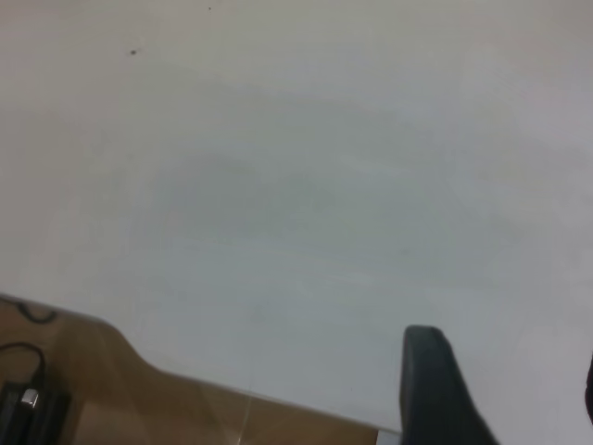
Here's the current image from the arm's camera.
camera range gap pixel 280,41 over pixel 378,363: 4.8 in
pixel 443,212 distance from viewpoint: 17.7 in
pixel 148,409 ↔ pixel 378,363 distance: 35.6 in
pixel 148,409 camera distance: 46.6 in
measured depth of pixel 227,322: 16.5 in
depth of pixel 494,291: 16.7 in
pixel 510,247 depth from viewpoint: 17.2 in
